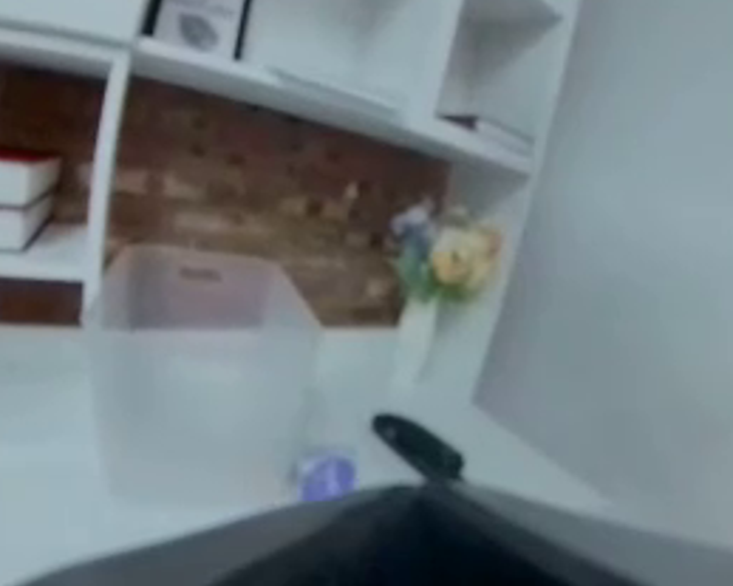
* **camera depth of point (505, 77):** 81 centimetres
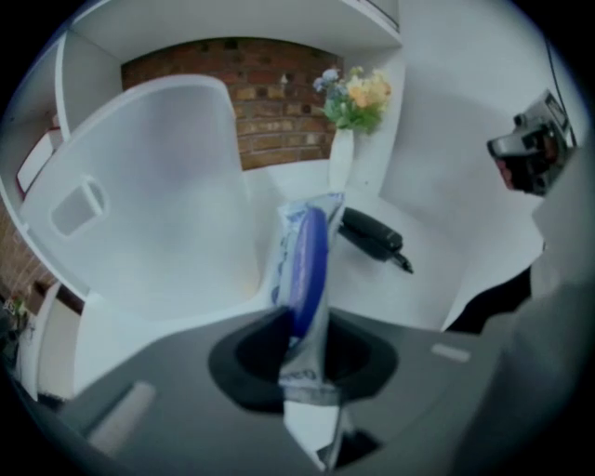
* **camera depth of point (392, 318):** 17 centimetres
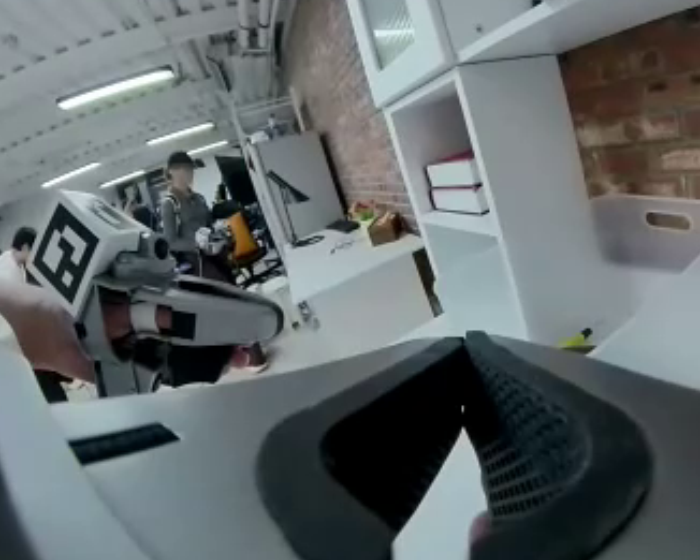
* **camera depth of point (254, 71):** 349 centimetres
